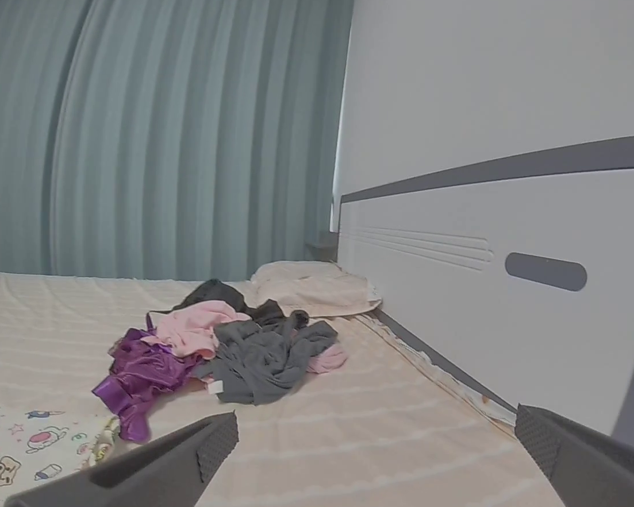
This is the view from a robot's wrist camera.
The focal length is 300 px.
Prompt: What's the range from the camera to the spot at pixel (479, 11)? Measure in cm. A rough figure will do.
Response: 51 centimetres

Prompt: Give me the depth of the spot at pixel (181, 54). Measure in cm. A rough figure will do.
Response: 156 centimetres

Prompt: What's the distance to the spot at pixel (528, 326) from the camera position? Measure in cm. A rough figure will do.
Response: 38 centimetres

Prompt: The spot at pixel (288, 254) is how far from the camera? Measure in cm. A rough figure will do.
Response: 191 centimetres

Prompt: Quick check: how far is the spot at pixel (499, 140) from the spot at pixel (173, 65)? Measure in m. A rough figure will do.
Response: 1.87 metres

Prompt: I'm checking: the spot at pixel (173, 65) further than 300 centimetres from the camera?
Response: no

